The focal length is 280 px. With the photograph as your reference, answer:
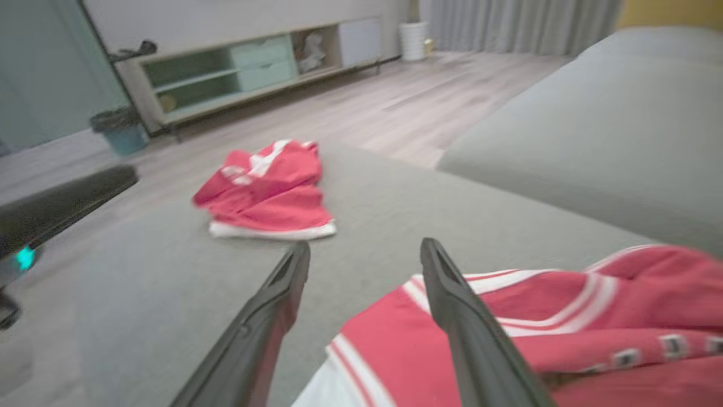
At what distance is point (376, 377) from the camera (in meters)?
0.167

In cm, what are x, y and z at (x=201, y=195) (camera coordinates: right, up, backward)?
(-20.5, 3.9, -35.4)

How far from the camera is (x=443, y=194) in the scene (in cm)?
36.6

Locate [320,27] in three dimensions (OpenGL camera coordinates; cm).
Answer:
(-35.2, 168.5, -233.5)

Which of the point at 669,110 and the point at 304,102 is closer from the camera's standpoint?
the point at 669,110

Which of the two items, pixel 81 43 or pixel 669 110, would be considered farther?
pixel 81 43

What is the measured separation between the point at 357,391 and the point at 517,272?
0.489ft

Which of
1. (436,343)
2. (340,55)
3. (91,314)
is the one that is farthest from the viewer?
(340,55)

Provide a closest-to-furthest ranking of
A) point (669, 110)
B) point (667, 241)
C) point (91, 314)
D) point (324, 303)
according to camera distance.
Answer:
point (324, 303), point (91, 314), point (667, 241), point (669, 110)

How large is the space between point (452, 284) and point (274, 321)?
5.2 cm

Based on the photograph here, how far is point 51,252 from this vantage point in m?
1.019

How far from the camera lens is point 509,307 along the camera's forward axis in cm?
20.5

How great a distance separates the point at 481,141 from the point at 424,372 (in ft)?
1.677

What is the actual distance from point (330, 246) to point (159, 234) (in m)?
0.259

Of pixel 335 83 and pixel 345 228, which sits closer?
pixel 345 228

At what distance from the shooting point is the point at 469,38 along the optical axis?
3.300 metres

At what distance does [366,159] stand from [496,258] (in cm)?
29.7

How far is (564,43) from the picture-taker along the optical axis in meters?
2.702

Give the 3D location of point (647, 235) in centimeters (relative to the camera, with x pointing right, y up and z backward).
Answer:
(40.2, -1.3, -37.6)

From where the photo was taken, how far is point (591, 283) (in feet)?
0.617

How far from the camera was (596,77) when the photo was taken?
764mm

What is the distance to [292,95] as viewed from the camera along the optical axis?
8.165 ft

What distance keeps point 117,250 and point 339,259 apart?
0.325 metres
